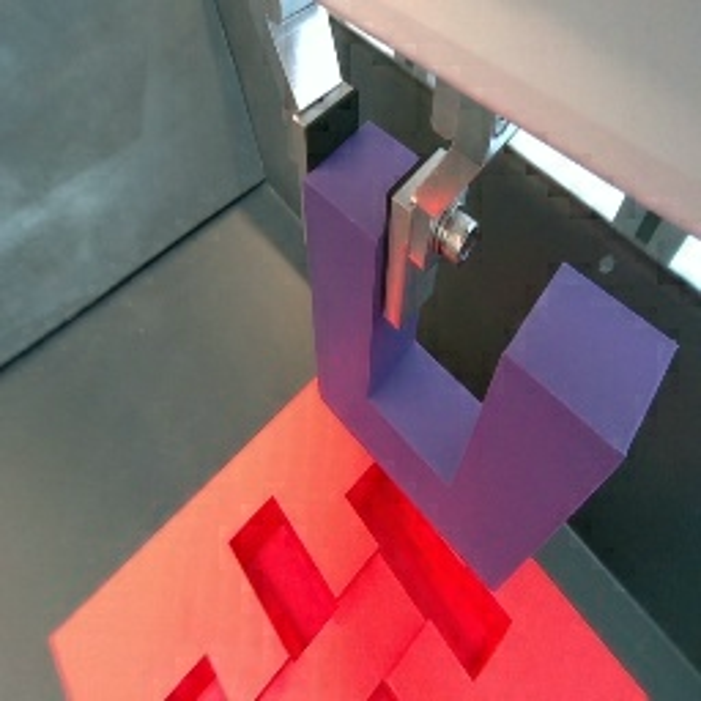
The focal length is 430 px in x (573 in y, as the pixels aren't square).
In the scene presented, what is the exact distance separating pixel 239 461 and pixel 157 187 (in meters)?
0.257

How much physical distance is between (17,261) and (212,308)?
171mm

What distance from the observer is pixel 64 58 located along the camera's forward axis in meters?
0.388

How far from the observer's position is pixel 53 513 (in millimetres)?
322

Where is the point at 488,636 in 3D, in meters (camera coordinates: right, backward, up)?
(0.093, -0.269, -0.136)

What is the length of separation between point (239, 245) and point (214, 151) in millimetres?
83

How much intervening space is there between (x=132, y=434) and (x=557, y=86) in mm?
360

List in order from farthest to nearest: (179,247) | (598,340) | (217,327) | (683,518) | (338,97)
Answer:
(179,247) > (217,327) > (683,518) > (338,97) > (598,340)

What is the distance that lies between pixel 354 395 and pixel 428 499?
0.147 feet

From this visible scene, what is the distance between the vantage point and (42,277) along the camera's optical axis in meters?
0.385

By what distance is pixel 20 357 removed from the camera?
38.3 cm

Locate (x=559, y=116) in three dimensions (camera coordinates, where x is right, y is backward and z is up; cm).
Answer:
(3.3, -6.5, 2.7)

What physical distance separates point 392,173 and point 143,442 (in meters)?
0.293

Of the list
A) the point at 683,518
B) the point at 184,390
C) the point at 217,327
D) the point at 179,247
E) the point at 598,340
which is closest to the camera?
the point at 598,340

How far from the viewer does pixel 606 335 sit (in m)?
0.108

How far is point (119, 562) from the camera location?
30.6 cm

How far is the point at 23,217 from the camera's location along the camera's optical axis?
37.8 cm

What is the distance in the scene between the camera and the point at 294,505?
268mm

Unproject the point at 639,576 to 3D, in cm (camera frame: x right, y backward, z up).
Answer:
(19.8, -28.2, -11.3)

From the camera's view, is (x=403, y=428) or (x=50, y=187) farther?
(x=50, y=187)

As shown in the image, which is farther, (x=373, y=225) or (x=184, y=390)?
(x=184, y=390)

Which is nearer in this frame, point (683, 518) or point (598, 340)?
point (598, 340)

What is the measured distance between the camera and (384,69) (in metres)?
0.302
